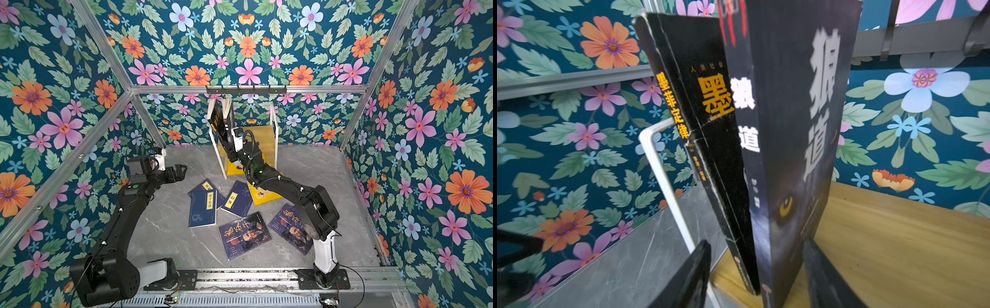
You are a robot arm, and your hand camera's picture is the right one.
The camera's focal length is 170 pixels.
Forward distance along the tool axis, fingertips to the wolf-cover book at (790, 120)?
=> roughly 2.6 cm
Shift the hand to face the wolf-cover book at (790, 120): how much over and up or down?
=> right by 2.0 cm, up by 5.9 cm
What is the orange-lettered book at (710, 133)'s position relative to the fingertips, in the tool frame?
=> left by 2.8 cm, up by 4.4 cm, forward by 4.7 cm
